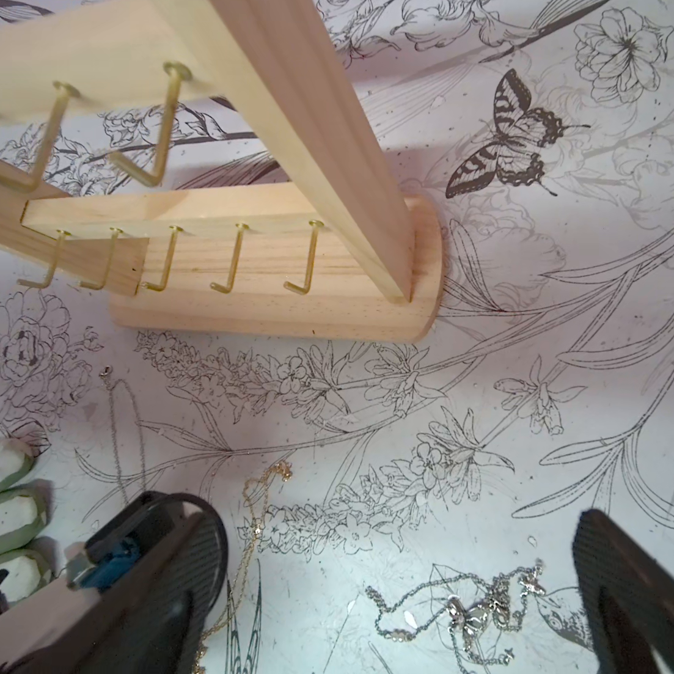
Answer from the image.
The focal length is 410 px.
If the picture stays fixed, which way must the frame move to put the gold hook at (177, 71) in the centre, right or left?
Left
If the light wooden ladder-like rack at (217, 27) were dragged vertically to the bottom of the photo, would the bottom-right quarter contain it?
No
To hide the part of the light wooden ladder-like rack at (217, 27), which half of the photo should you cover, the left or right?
Left
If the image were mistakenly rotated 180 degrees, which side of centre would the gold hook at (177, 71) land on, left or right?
Right
